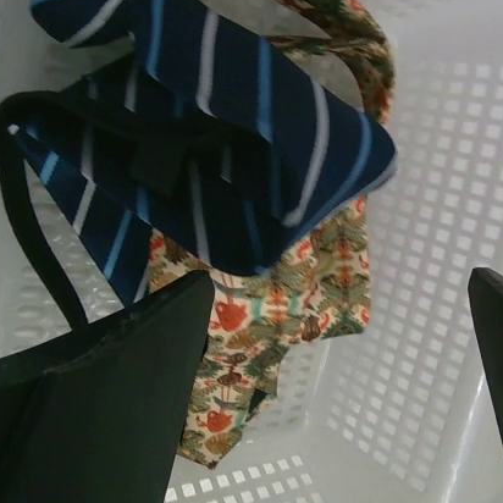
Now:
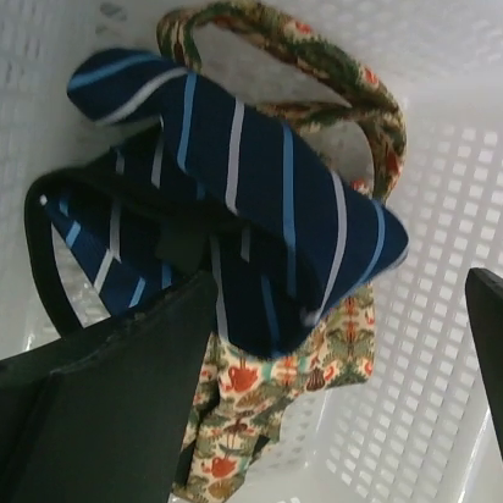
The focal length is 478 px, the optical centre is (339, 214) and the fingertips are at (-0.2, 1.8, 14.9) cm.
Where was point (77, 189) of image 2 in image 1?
[46, 114]
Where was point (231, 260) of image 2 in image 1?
[212, 186]
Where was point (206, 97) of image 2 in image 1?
[177, 7]
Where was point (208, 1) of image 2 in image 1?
out of view
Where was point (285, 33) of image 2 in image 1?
out of view
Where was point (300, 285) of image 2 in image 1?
[282, 194]
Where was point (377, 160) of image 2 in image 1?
[367, 100]
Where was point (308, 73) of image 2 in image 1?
[290, 5]
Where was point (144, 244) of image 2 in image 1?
[120, 174]
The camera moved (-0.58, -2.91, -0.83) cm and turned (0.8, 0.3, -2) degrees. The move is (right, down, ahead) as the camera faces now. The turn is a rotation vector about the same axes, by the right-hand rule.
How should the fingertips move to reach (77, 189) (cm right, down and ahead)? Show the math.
Match in image 1: (46, 114)
Lens distortion: small
With the camera's turn undone = (46, 114) rotated by (-0.8, -0.3, 2) degrees = (47, 110)
Parallax in y = 110 - 189 = -79 px
Pixels from centre = 110 - 214 = -104 px
Depth = (focal length * move down - pixels from centre * move ahead) / parallax = (478 * (-2.91) - (-104) * (-0.83)) / (-79) = (-1390.98 - 86.32) / (-79) = -1477.3 / (-79) = 18.7 cm
Right of the camera = (x - centre x) * depth / focal length = (77 - 339) * 18.7 / 478 = -10.2 cm
Down from the camera = (y - centre y) * depth / focal length = (189 - 214) * 18.7 / 478 = -1.0 cm
Offset = (right, down, depth) - fingertips = (-10.2, -1.0, 18.7) - (-0.2, 1.8, 14.9) = (-10.0, -2.8, 3.8) cm
Between the fingers? no
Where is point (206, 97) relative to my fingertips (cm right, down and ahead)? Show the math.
Match in image 1: (177, 7)
Lens distortion: small
With the camera's turn undone = (177, 7) rotated by (-0.8, -0.3, 2) degrees = (182, 9)
Parallax in y = 9 - 97 = -88 px
Pixels from centre = 9 - 214 = -205 px
Depth = (focal length * move down - pixels from centre * move ahead) / parallax = (478 * (-2.91) - (-205) * (-0.83)) / (-88) = (-1390.98 - 170.15) / (-88) = -1561.13 / (-88) = 17.7 cm
Right of the camera = (x - centre x) * depth / focal length = (206 - 339) * 17.7 / 478 = -4.9 cm
Down from the camera = (y - centre y) * depth / focal length = (97 - 214) * 17.7 / 478 = -4.3 cm
Offset = (right, down, depth) - fingertips = (-4.9, -4.3, 17.7) - (-0.2, 1.8, 14.9) = (-4.7, -6.1, 2.8) cm
Between the fingers? no
